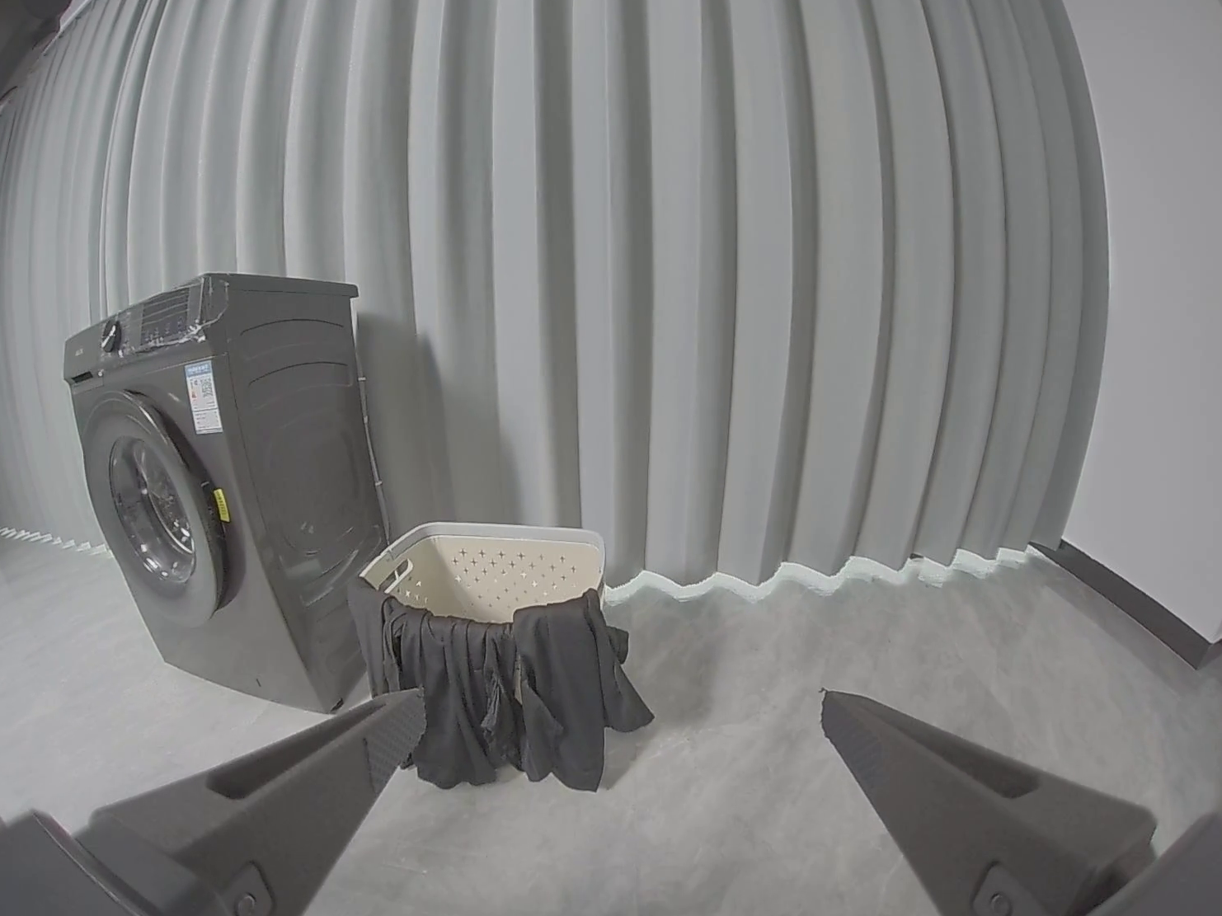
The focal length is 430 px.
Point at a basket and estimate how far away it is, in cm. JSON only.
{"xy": [495, 566], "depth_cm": 81.9}
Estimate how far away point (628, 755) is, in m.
0.691
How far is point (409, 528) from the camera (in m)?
1.145
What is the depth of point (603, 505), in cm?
112.9
